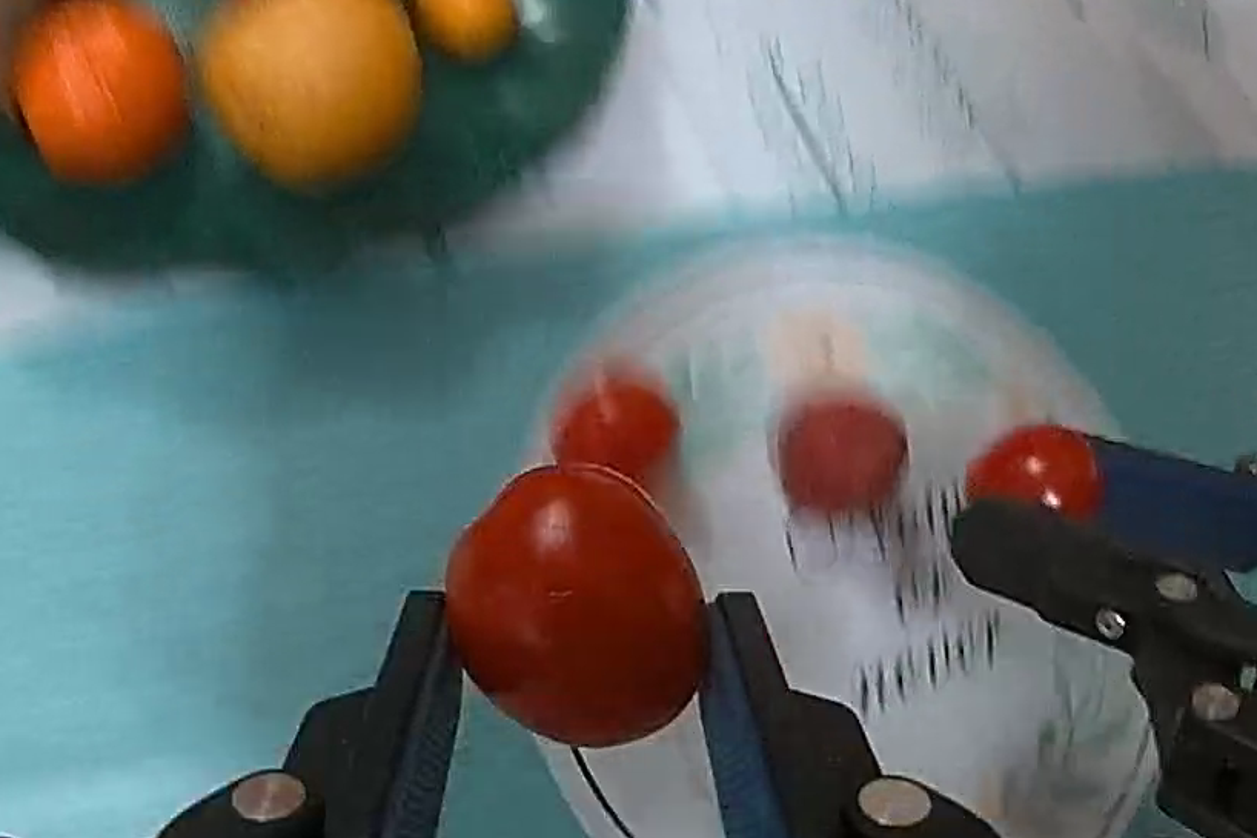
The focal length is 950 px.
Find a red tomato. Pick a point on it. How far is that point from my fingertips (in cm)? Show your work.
Where the fingertips would meet: at (562, 631), depth ~ 13.1 cm
Red tomato: at (573, 594), depth ~ 10.6 cm
Forward = object depth - fingertip depth = 10.6 - 13.1 = -2.5 cm
Right of the fingertips ~ 0.1 cm
Down from the fingertips ~ -1.1 cm
Total distance = sqrt(forward**2 + right**2 + down**2) = sqrt((-2.5)**2 + 0.1**2 + (-1.1)**2) = 2.7 cm
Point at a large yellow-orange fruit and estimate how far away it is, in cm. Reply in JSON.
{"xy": [309, 66], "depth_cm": 21.0}
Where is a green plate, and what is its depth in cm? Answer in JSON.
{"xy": [489, 122], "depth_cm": 25.5}
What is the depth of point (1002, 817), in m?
0.209
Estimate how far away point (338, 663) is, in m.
0.199
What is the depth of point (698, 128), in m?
0.284
